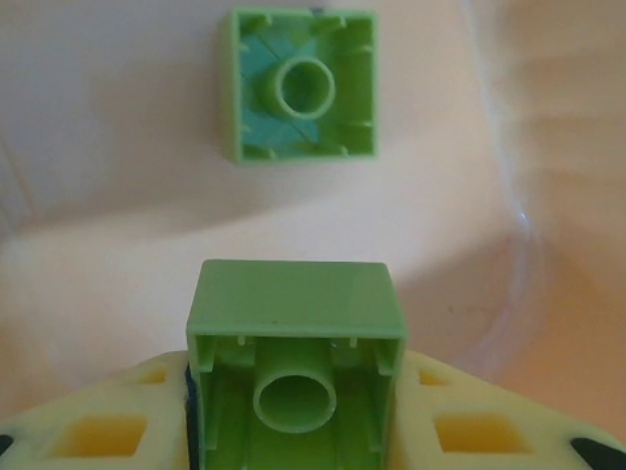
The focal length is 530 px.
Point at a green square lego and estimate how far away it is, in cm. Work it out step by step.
Pixel: (326, 377)
Edge pixels: (191, 370), (397, 374)
Span in pixels = √((397 - 191)² + (374 - 370)²) = 206 px
Physical span ≈ 2.9 cm
Distance = focal length × physical span / span in pixels = 530 × 2.9 / 206 = 7.5 cm
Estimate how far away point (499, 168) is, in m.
0.145
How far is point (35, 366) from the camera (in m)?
0.119
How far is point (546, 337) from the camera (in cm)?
14.5
